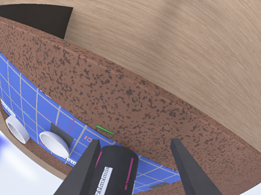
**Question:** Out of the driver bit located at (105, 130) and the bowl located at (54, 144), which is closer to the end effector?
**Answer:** driver bit

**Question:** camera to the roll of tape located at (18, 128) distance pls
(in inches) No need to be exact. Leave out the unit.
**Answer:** 10

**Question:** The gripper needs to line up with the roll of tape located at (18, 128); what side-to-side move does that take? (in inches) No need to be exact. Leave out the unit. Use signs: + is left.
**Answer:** 13

